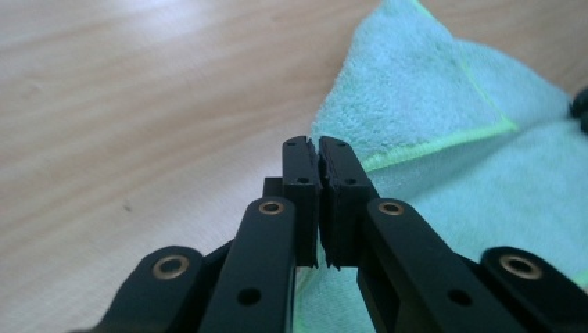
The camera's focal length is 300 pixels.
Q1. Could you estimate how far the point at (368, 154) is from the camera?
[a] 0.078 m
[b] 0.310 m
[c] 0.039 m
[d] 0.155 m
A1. d

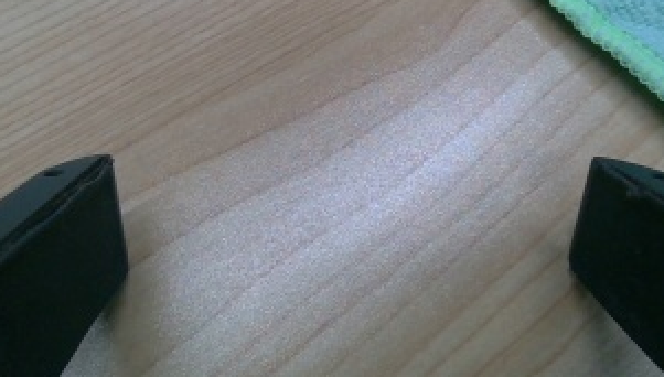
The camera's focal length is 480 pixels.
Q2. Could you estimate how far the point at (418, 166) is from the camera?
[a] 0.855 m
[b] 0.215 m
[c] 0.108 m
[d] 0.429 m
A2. c

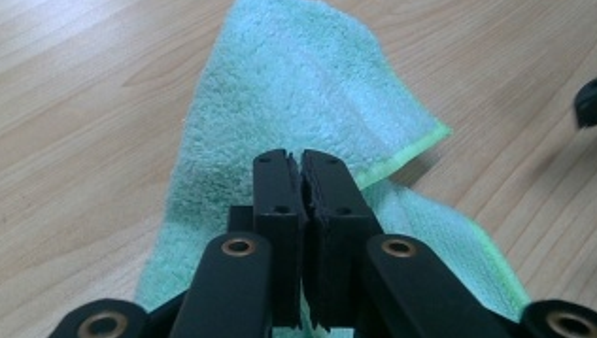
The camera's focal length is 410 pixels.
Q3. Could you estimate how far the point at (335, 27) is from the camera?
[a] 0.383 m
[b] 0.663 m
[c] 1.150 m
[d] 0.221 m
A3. d

